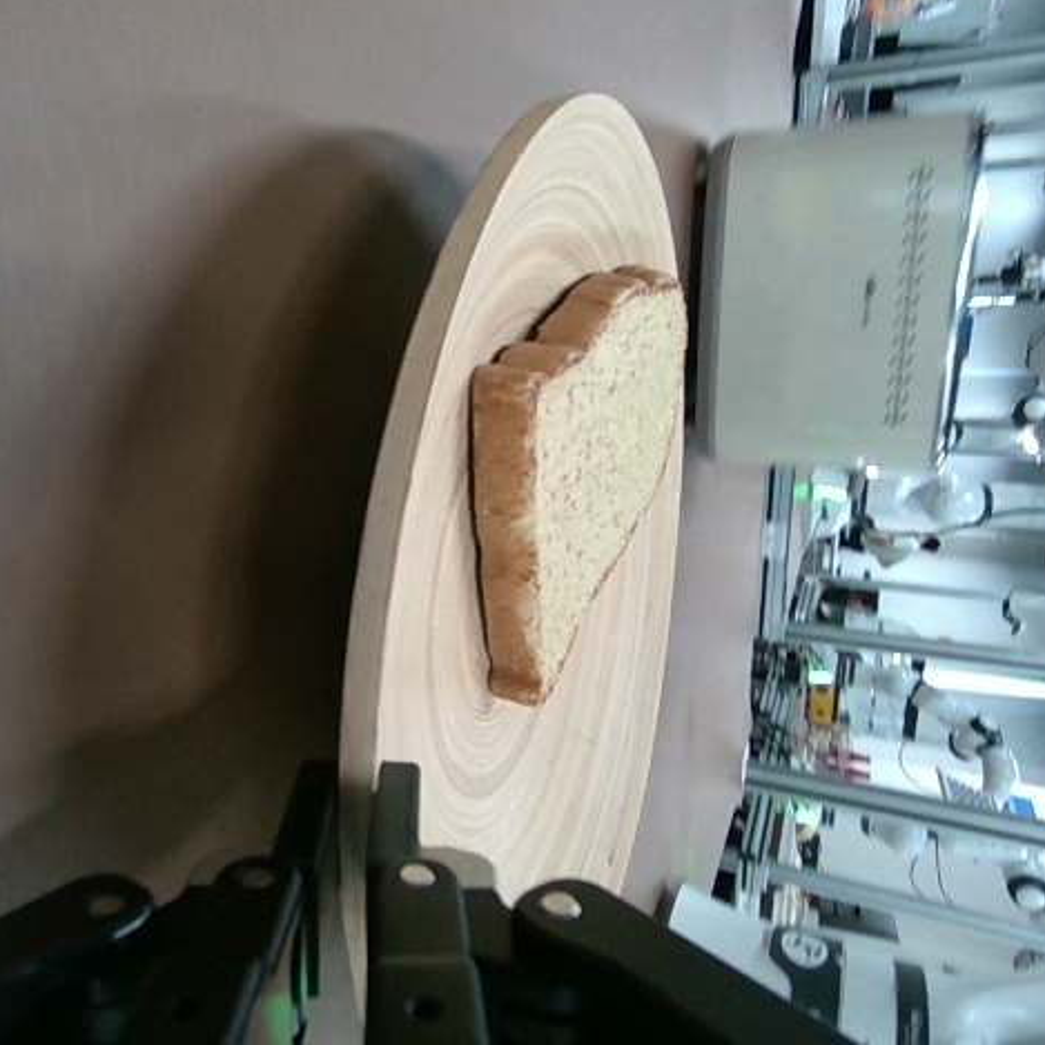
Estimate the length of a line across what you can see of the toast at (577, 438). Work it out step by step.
Actual size ≈ 11.2 cm
Edge pixels: (577, 281), (577, 631)
Apparent size = 631 − 281 = 350 px
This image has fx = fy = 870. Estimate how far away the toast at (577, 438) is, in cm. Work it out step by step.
Depth = focal length × actual size / apparent size = 870 × 11.2 / 350 = 27.8 cm
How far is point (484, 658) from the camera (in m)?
0.265
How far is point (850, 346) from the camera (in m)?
0.606
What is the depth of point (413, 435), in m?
0.158
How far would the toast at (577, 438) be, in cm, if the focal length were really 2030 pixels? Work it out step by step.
Depth = focal length × actual size / apparent size = 2030 × 11.2 / 350 = 65.0 cm
